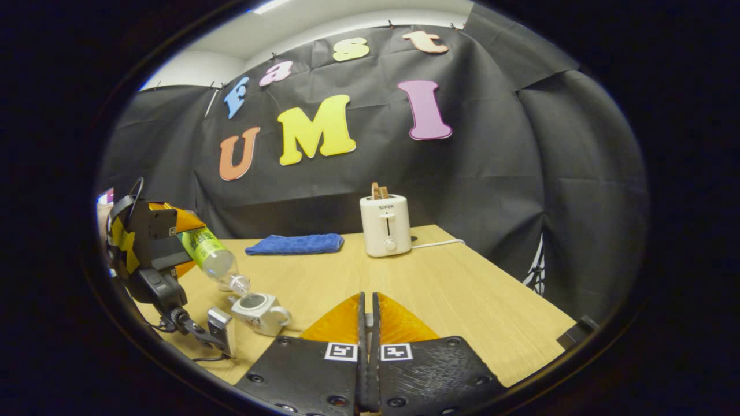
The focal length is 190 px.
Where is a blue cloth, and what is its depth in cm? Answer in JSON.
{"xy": [317, 243], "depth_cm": 64.0}
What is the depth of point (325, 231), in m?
0.826
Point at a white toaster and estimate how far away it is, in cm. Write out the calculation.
Location: (386, 230)
Edges: (363, 227), (408, 222)
Size in the image = sqrt((408 - 363)**2 + (227 - 222)**2) = 45 px
True size ~ 12.1 cm
Depth = focal length * true size / size in the image = 190 * 12.1 / 45 = 51.1 cm
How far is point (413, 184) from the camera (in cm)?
69.7
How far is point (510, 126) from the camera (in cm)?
48.5
